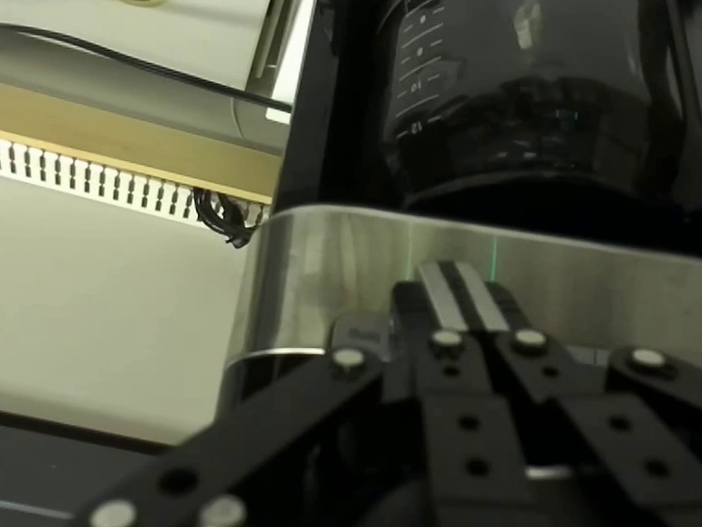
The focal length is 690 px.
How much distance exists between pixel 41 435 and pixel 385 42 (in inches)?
14.76

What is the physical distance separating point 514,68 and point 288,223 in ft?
0.384

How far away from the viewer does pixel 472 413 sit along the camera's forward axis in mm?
102

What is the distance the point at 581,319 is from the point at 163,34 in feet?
1.809

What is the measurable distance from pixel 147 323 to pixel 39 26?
1.033ft

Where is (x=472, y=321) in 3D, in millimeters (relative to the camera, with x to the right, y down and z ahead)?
(25, 12, 142)

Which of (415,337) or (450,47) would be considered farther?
(450,47)

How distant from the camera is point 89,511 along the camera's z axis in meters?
0.088

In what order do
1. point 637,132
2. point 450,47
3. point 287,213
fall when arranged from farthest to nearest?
point 450,47 → point 637,132 → point 287,213

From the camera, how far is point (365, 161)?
277 mm

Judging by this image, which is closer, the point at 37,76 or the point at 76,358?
the point at 76,358

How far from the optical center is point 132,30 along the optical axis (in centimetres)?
62.7

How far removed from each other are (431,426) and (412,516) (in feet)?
0.043

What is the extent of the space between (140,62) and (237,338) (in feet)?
1.744

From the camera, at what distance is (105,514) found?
0.285 feet

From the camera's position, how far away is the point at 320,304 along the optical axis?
0.597 ft

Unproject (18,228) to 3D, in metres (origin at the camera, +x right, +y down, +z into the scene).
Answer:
(-0.281, -0.029, 0.571)

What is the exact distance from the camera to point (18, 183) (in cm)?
59.3

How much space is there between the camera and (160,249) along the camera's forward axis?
23.43 inches

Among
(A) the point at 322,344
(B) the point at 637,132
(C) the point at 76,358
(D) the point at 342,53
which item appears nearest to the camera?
(A) the point at 322,344

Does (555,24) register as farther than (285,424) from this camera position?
Yes

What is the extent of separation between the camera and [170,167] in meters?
0.575

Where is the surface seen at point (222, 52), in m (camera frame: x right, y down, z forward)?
(-0.120, -0.198, 0.636)
